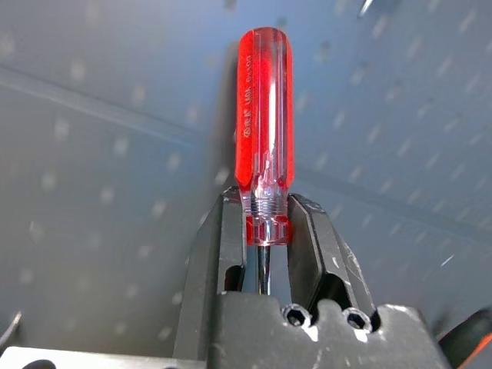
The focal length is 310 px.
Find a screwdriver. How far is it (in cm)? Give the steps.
Position in the image: (264, 131)
Opposite edges: (235, 160), (293, 160)
Size in pixels = 293 - 235 = 58 px
True size ~ 2.3 cm
Distance = focal length * true size / size in pixels = 310 * 2.3 / 58 = 12.3 cm
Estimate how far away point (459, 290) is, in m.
0.222
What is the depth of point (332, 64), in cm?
15.5
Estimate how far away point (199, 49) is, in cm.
13.8
